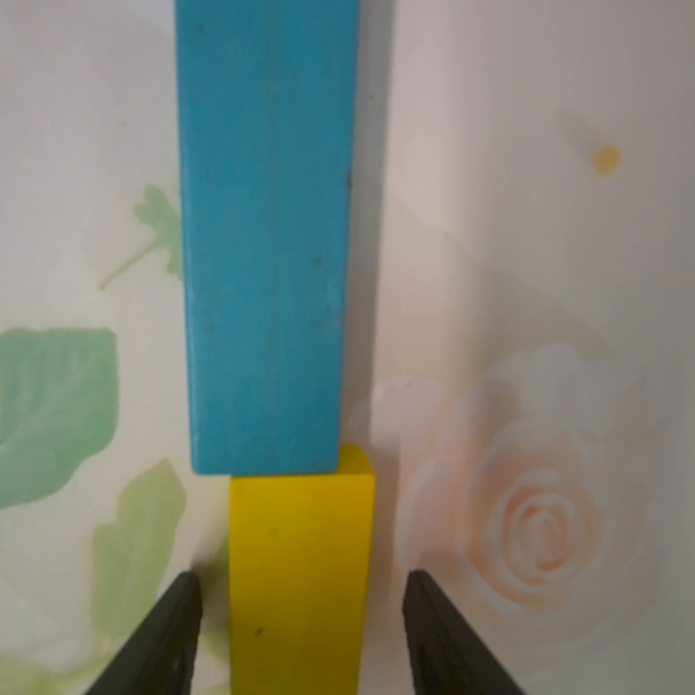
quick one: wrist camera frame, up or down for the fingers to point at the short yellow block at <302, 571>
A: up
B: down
A
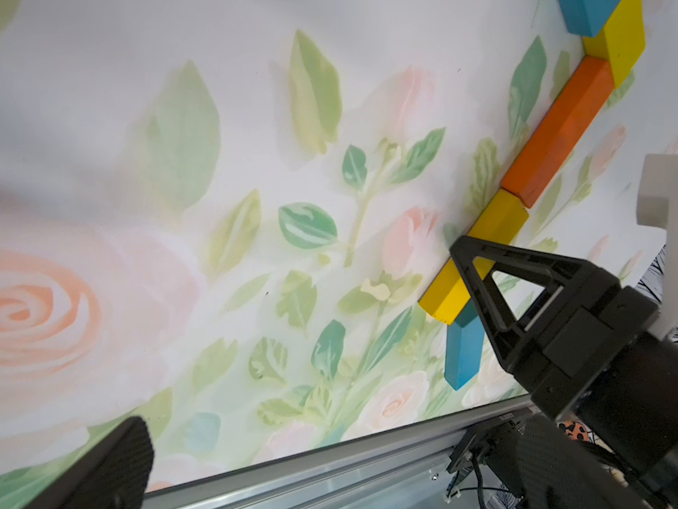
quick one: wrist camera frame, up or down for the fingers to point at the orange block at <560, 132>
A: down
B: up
B
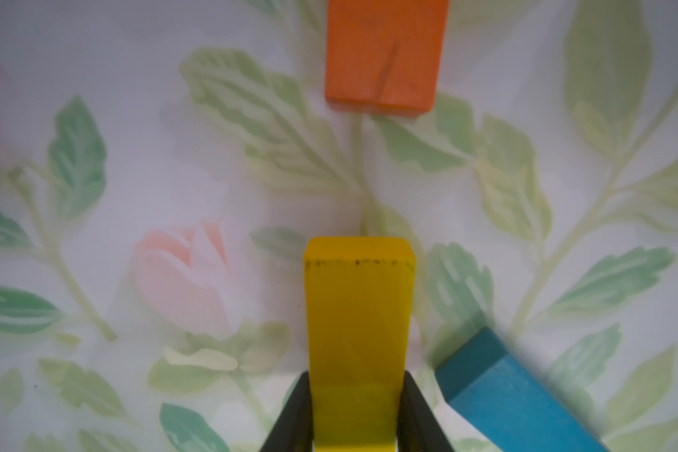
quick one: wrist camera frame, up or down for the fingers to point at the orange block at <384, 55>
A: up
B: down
A
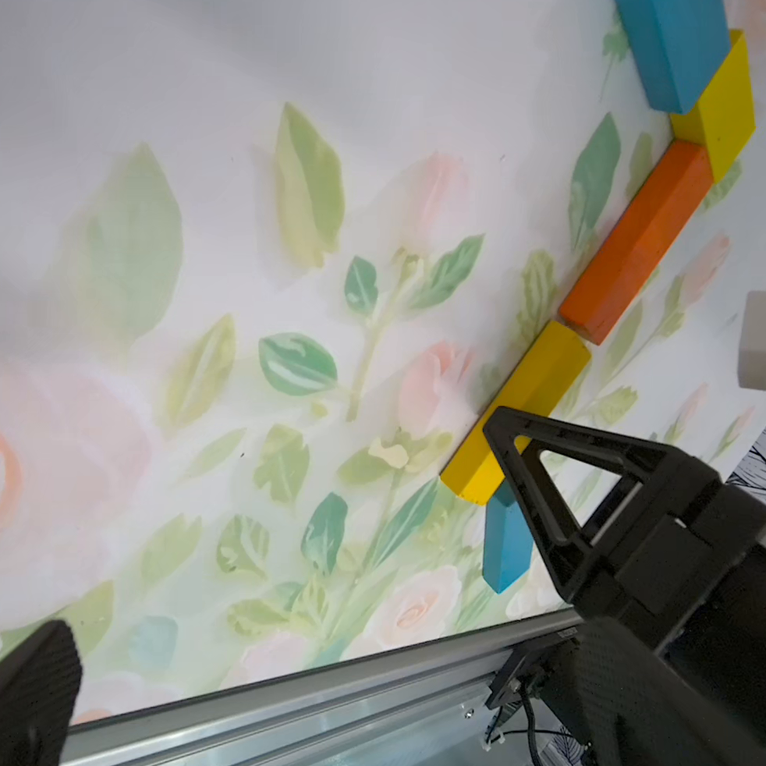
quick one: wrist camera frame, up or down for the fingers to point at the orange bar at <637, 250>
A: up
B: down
A
